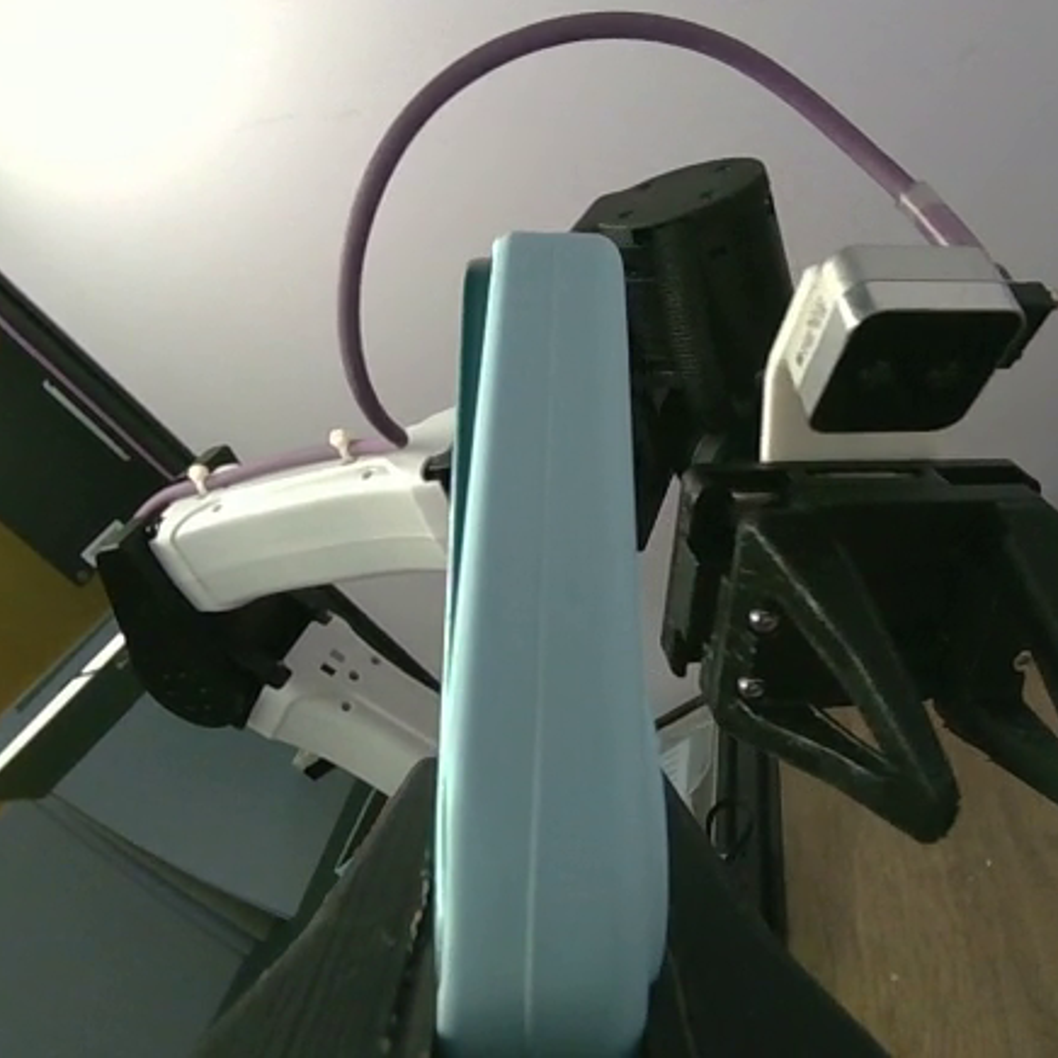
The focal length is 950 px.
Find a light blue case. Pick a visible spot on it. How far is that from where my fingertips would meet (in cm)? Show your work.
Where the fingertips would meet: pixel (552, 817), depth ≈ 9.5 cm
Light blue case: pixel (549, 833), depth ≈ 5.3 cm
Ahead = object depth - fingertip depth = 5.3 - 9.5 = -4.2 cm
Right of the fingertips ≈ -0.1 cm
Down from the fingertips ≈ -1.4 cm
Straight-line distance = √(ahead² + right² + down²) = √((-4.2)² + (-0.1)² + (-1.4)²) = 4.4 cm
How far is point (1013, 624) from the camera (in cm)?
24.6
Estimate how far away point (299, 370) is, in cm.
78.4
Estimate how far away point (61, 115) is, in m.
0.71
